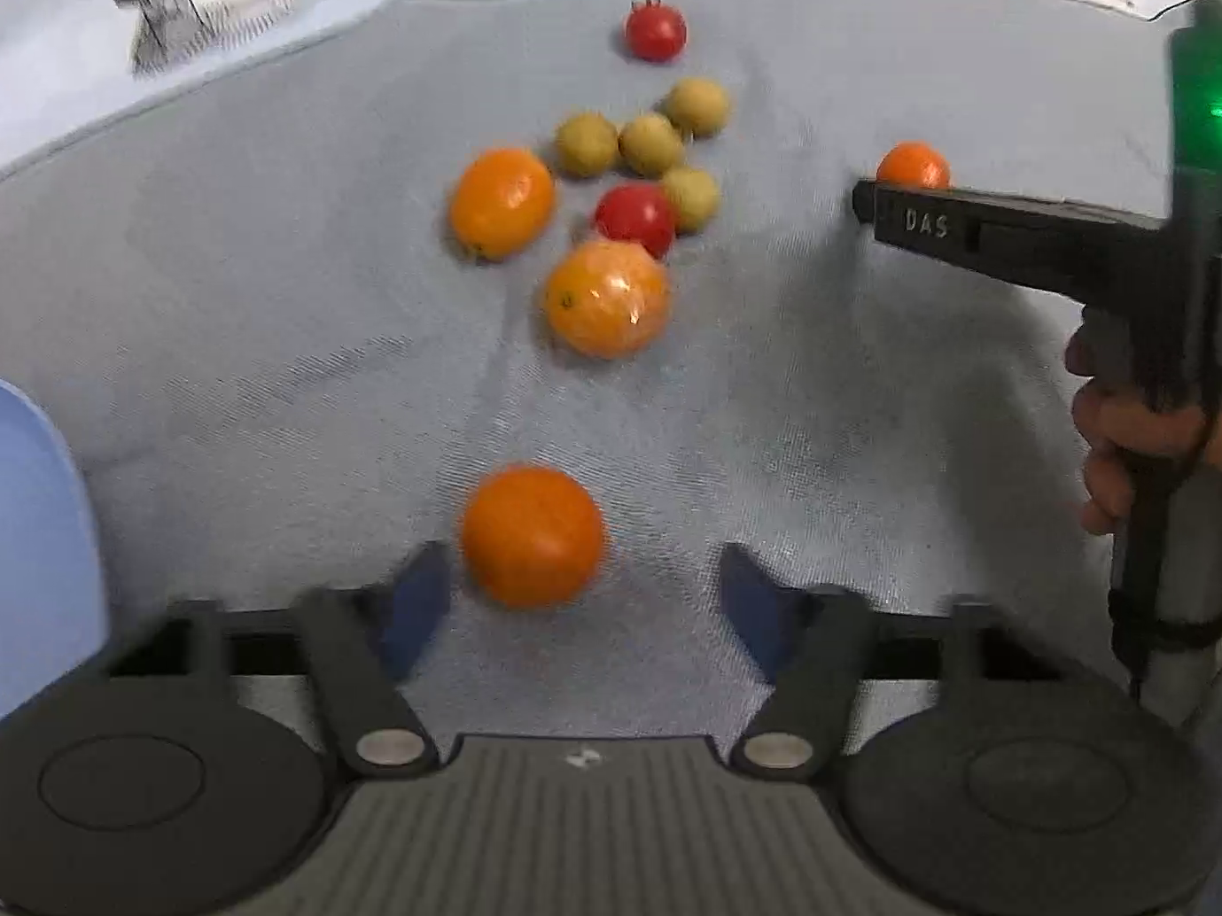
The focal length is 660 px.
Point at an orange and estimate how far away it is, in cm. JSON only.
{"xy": [534, 531], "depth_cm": 15.6}
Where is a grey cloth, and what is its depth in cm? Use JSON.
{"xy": [229, 291], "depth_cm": 21.1}
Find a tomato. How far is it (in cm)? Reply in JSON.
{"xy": [652, 32], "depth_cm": 27.8}
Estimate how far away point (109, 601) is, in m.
0.16
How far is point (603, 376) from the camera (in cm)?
20.8
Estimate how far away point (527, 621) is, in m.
0.17
